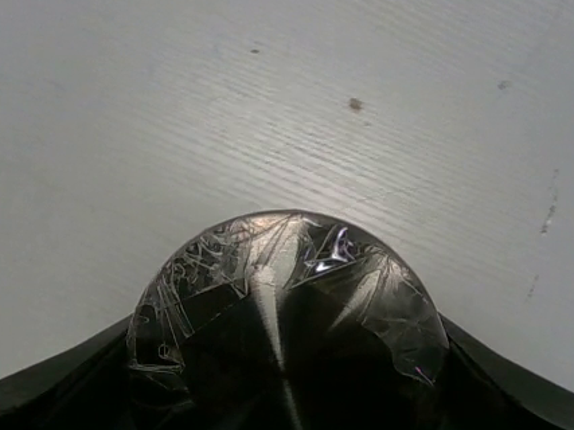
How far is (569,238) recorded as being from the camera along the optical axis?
0.257 m

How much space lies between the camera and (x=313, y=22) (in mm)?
266

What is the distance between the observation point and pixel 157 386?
0.351 ft

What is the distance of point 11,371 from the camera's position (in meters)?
0.271

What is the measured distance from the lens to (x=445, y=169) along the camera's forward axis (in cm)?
26.1

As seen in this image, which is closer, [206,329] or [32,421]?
[32,421]

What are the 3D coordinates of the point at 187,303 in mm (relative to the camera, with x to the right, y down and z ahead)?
(-21, 18, 109)

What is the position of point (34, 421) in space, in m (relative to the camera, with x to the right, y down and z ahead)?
(-0.037, 0.030, 0.077)

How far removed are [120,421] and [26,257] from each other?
0.626 feet

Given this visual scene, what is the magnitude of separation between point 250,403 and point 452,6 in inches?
9.07

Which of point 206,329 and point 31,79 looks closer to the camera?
point 206,329

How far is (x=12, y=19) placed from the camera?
0.900 feet

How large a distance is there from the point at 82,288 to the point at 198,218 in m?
0.069

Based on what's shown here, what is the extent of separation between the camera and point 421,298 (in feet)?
0.356

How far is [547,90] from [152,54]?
0.197 m

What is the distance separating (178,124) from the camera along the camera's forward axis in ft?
0.882

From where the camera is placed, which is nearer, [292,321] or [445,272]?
[292,321]
